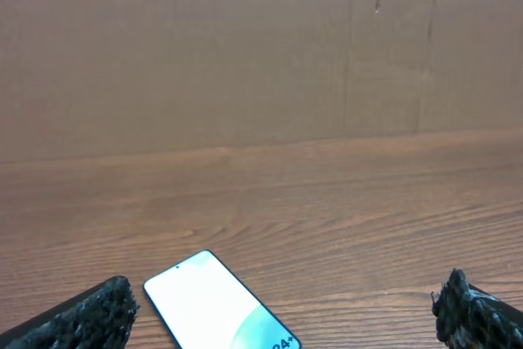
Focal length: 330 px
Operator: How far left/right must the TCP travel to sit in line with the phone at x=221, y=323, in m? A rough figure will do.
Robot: Looks like 0.06 m left.
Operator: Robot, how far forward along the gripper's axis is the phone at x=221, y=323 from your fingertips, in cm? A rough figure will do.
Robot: Approximately 12 cm.
